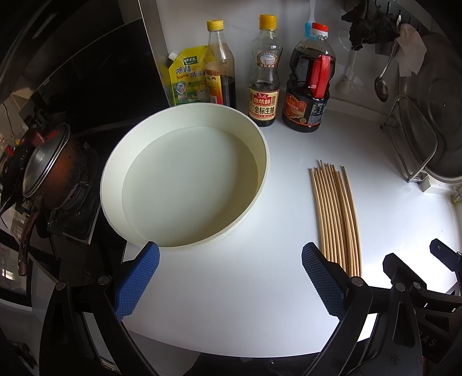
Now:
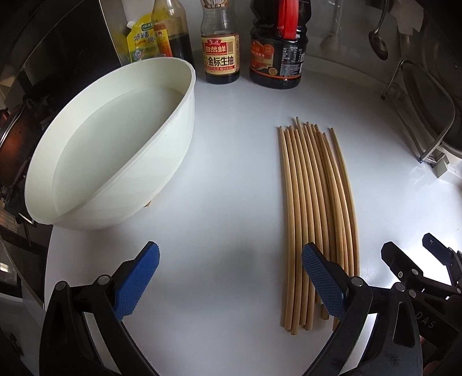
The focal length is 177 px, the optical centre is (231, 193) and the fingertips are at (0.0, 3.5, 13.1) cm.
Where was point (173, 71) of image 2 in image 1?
[231, 119]
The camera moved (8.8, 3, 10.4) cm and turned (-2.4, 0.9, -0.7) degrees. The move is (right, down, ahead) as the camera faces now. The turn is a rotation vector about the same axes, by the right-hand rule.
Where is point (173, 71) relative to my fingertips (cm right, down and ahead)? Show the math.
In image 1: (231, 119)
Lens distortion: too large to triangulate
Depth ≈ 21.0 cm
Right of the camera ≈ -8.6 cm
Down from the camera ≈ -18.4 cm
From the fingertips = (right, down, depth) - fingertips = (-8.6, -18.4, 21.0) - (0.0, 3.5, 13.1) = (-8.6, -21.9, 7.9) cm
If I closed now, would that point be between the fingertips? no
